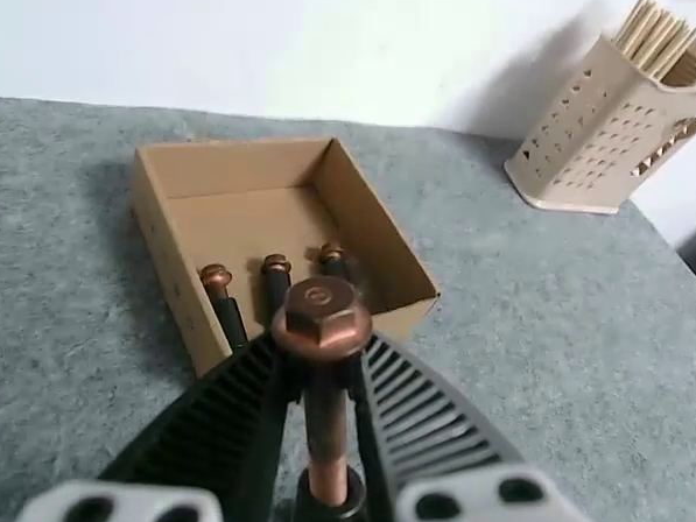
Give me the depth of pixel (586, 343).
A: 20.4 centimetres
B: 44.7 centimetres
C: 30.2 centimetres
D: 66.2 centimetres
B
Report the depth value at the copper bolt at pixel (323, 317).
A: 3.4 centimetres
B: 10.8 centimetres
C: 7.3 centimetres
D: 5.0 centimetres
B
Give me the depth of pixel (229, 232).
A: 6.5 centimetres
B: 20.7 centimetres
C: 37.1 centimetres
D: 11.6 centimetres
C
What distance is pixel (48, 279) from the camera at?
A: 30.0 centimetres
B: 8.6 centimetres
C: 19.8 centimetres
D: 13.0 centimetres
A
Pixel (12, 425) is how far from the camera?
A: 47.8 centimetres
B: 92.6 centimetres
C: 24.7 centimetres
C
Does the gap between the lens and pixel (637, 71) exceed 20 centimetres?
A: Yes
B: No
A
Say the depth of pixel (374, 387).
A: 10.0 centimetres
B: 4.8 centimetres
A
